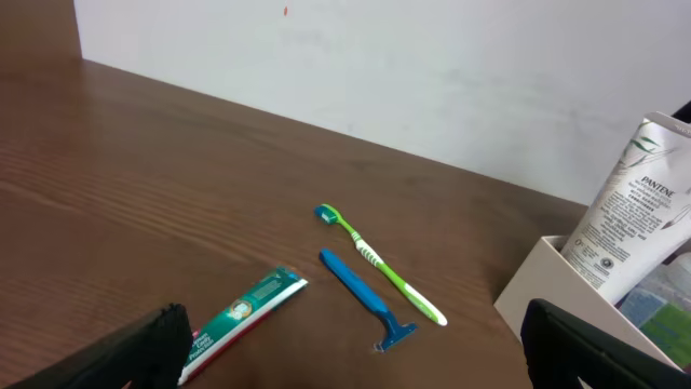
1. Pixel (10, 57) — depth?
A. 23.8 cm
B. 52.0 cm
B
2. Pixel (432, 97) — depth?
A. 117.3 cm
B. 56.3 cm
B
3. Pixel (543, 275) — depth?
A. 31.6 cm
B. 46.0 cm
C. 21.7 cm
A
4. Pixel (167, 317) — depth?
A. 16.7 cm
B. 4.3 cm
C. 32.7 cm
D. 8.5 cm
D
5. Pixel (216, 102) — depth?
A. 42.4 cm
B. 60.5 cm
B
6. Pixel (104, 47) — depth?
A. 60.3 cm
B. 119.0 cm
A
